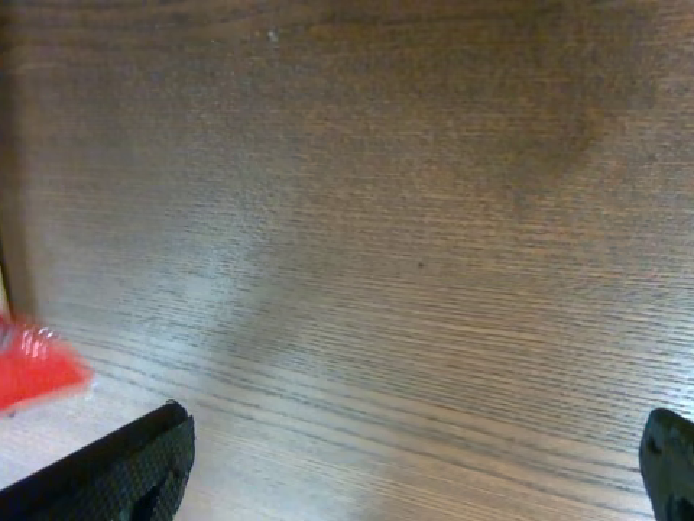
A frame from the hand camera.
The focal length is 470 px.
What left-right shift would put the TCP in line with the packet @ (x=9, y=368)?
10.3 centimeters to the left
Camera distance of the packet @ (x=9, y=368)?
about 11.8 centimeters
